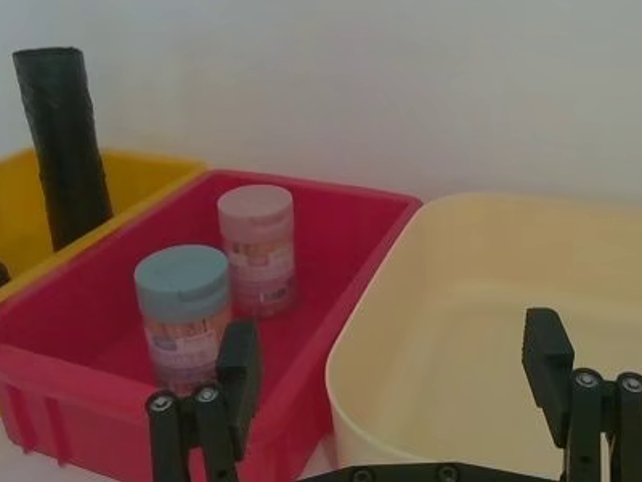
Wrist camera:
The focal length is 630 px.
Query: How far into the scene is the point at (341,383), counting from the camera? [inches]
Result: It's 11.4 inches away.
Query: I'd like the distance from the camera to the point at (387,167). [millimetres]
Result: About 501 millimetres.
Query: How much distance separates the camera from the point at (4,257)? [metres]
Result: I'd estimate 0.513 metres.
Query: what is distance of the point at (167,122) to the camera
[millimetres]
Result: Estimated at 571 millimetres.
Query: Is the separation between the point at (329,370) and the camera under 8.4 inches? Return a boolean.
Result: false
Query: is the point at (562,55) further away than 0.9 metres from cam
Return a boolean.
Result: false
